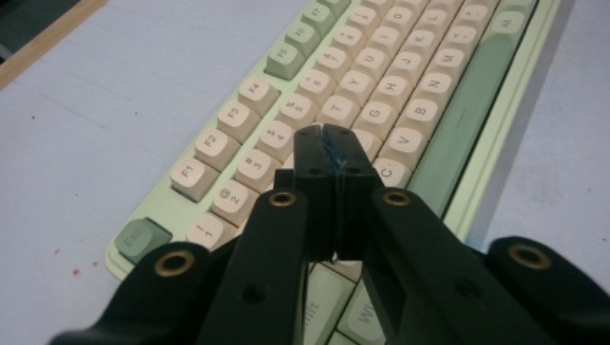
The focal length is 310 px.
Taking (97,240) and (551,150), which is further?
(97,240)

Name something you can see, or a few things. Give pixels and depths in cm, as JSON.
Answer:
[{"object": "keyboard", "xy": [402, 92], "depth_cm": 15.7}]

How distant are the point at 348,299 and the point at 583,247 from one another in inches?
4.12

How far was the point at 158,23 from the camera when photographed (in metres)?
0.299

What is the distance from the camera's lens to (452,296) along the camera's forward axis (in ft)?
0.152

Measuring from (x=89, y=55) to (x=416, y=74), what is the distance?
0.303 m

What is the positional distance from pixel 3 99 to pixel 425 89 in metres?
0.366

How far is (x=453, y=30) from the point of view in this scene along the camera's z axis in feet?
0.562

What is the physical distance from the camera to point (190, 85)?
9.56 inches

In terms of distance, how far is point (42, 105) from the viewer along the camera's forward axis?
272mm

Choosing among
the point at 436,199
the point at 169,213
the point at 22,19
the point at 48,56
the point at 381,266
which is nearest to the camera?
the point at 381,266

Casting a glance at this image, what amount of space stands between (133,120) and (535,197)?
0.263 metres

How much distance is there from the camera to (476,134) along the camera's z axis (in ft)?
0.475

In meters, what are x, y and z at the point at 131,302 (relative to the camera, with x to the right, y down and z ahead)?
(-0.027, 0.021, 0.049)

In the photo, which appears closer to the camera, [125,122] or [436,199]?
[436,199]

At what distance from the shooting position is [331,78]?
0.171 m

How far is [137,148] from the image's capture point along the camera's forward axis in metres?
0.221

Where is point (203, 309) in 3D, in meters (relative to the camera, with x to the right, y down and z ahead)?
(-0.018, 0.024, 0.054)
